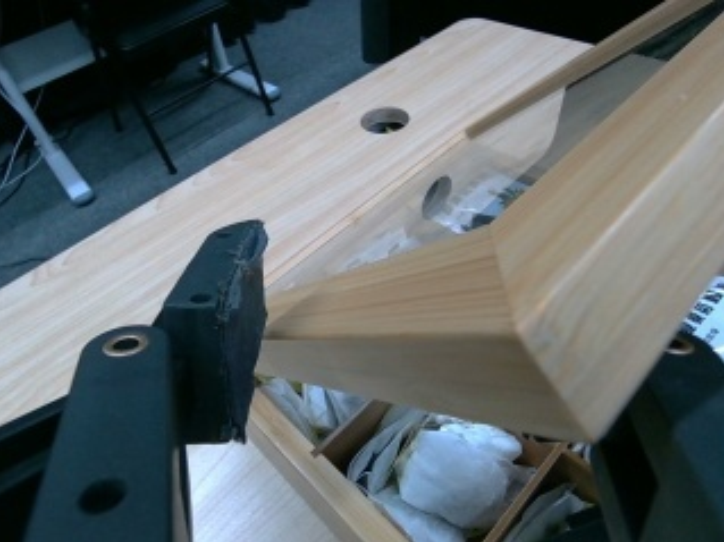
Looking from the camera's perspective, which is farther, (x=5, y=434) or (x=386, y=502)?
(x=386, y=502)

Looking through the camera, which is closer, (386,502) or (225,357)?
(225,357)

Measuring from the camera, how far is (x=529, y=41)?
1.932ft

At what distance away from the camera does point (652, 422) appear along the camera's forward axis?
0.223 ft

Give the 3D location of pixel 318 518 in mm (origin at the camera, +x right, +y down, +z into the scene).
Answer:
(-23, 128, 254)

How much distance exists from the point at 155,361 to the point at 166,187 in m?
1.66

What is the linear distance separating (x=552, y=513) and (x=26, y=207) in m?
1.87

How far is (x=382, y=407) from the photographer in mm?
219

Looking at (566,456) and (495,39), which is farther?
(495,39)

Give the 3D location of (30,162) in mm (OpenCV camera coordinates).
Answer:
(-1225, -403, 1747)

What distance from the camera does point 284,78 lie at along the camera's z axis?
2016 millimetres

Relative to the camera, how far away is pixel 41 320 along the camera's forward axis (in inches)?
14.29

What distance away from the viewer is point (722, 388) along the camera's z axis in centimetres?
7.0

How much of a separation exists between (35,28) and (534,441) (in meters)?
2.14

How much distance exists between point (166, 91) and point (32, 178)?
65.4cm

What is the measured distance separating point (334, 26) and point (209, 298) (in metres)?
2.53

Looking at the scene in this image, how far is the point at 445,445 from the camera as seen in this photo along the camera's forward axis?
204 mm

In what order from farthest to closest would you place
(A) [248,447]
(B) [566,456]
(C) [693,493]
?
(A) [248,447] → (B) [566,456] → (C) [693,493]

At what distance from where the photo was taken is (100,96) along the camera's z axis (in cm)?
197.2

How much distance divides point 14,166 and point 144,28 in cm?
77.5

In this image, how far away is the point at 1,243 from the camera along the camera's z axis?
4.817 ft

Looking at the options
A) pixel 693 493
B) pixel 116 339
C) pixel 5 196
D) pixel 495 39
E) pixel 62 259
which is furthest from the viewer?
pixel 5 196

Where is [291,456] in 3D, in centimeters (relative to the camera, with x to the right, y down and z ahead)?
(-2.9, 7.7, 20.2)
